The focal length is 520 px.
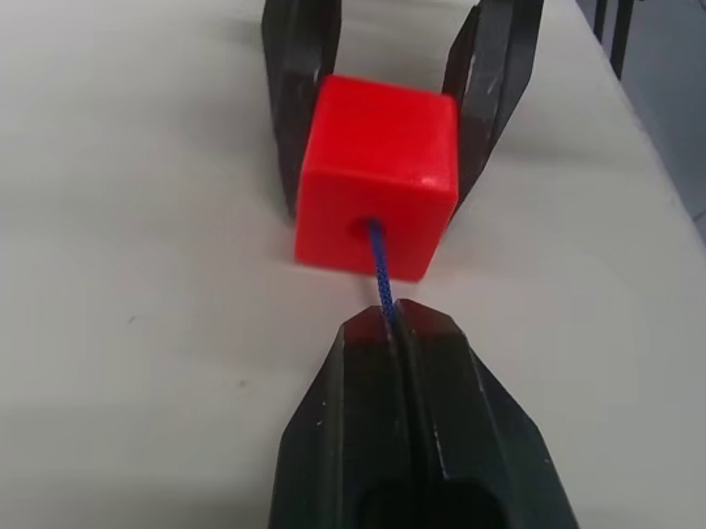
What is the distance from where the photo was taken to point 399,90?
0.342ft

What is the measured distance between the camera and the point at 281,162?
113 mm

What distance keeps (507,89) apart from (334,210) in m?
0.047

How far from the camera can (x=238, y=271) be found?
111mm

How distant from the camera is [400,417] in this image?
0.063 metres

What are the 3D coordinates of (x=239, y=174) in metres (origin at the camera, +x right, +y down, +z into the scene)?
(-0.028, -0.022, 0.128)

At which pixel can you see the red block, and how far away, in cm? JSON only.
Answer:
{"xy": [378, 176], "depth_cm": 9.4}

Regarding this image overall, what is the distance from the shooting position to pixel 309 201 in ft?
0.323

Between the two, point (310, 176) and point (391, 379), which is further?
point (310, 176)

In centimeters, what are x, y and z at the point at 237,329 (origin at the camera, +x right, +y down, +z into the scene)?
(-2.3, 1.3, 10.2)

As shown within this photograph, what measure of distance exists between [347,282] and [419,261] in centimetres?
1.6

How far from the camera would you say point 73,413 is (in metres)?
0.089

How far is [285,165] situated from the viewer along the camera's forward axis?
0.113m

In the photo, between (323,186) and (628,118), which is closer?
(323,186)

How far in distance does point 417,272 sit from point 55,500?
77mm

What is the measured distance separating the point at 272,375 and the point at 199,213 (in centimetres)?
4.5

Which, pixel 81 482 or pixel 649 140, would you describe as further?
pixel 649 140

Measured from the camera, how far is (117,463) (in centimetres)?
8.5
